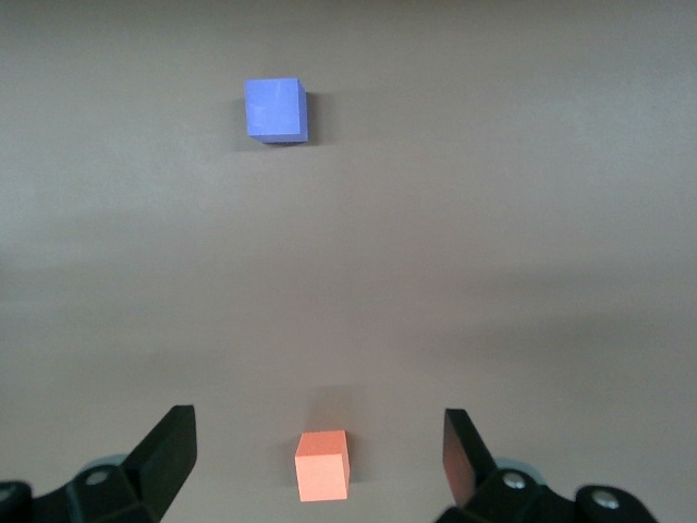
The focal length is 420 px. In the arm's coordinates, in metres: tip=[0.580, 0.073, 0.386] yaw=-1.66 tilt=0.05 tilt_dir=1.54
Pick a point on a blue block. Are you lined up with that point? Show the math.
Blue block: pixel (274, 100)
Where the gripper would land: (356, 273)
Error right in the image ≈ -0.085 m
Error up in the image ≈ 0.202 m
Image right, in the arm's axes = (cos(yaw), sin(yaw)) = (cos(-1.66), sin(-1.66)) = (-0.089, -0.996)
Image up, in the arm's axes = (-sin(yaw), cos(yaw)) = (0.996, -0.089)
Move = error right * image right + error up * image up = -0.085 * (-0.089, -0.996) + 0.202 * (0.996, -0.089) = (0.209, 0.067) m
Goal = tip + move = (0.580, 0.073) + (0.209, 0.067) = (0.789, 0.140) m
Length of the move = sqrt(0.209^2 + 0.067^2) = 0.219 m
Lined up (within 0.02 m)? 0.219 >= 0.02, so no
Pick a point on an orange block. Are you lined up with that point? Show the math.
Orange block: pixel (322, 471)
Where the gripper would land: (356, 273)
Error right in the image ≈ -0.043 m
Error up in the image ≈ -0.242 m
Image right, in the arm's axes = (cos(yaw), sin(yaw)) = (cos(-1.66), sin(-1.66)) = (-0.089, -0.996)
Image up, in the arm's axes = (-sin(yaw), cos(yaw)) = (0.996, -0.089)
Move = error right * image right + error up * image up = -0.043 * (-0.089, -0.996) + (-0.242) * (0.996, -0.089) = (-0.237, 0.064) m
Goal = tip + move = (0.580, 0.073) + (-0.237, 0.064) = (0.343, 0.137) m
Length of the move = sqrt((-0.237)^2 + 0.064^2) = 0.245 m
Lined up (within 0.02 m)? 0.245 >= 0.02, so no
